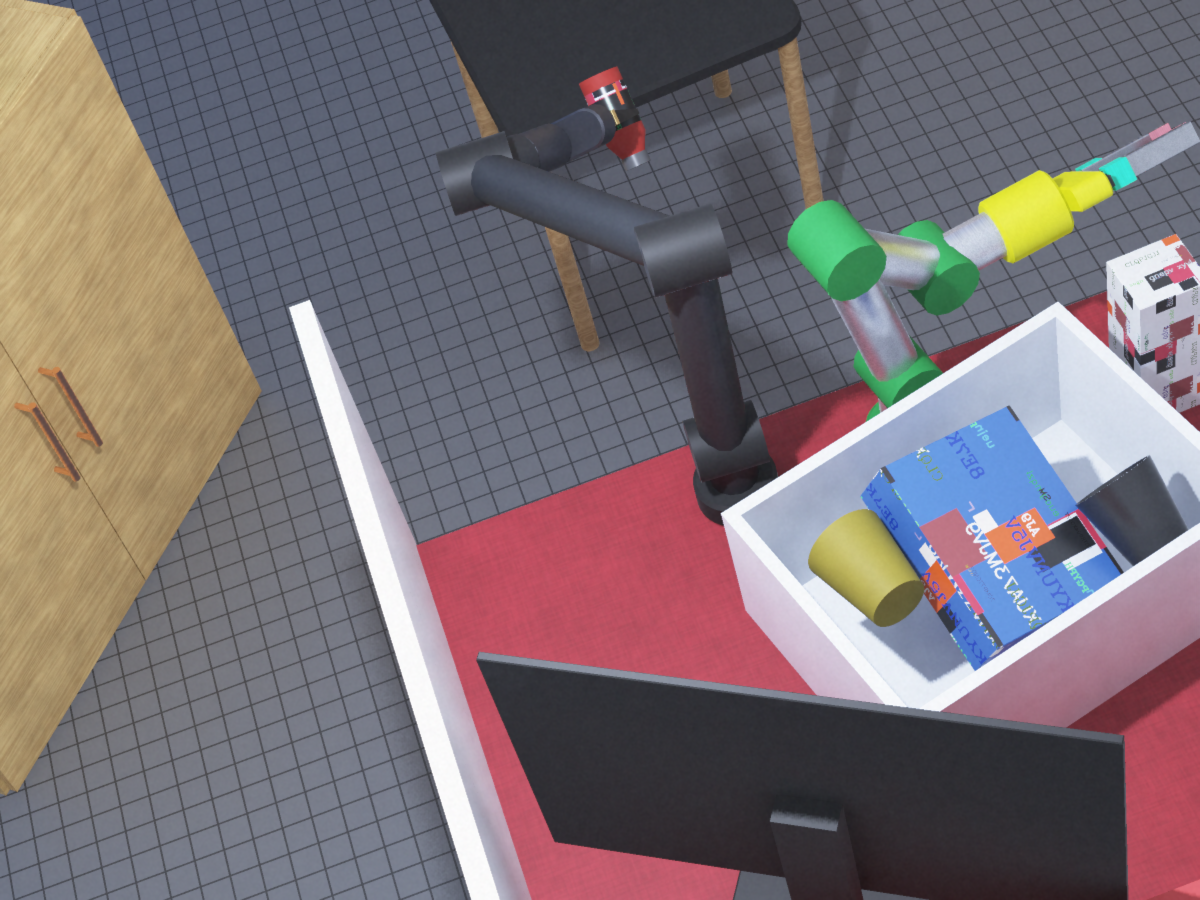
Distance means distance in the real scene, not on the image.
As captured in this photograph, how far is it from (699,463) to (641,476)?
152 mm

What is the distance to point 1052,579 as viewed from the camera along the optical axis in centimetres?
219.4

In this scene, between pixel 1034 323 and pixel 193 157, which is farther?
pixel 193 157

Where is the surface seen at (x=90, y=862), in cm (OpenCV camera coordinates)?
(-67.9, 55.0, 316.3)

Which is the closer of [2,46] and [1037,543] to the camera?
[1037,543]

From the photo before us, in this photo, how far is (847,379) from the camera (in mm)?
3412

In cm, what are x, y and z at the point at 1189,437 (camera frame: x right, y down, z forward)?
(54.7, -1.2, 220.4)

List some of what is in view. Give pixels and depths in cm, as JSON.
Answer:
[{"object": "box", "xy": [990, 534], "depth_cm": 220.0}, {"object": "cup", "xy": [866, 568], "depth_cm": 217.6}]

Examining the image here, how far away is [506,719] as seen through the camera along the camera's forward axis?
1.955m

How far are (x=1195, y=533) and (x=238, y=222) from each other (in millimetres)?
2080

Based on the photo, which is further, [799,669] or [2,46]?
[2,46]

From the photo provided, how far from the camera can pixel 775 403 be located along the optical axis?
3410 millimetres

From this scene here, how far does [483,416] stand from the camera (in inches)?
137.68

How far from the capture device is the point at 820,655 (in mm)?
2209

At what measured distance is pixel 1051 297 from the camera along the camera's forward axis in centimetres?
343.2

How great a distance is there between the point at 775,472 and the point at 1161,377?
1.307 feet

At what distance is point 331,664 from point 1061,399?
49.38 inches

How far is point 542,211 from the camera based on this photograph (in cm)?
225.5
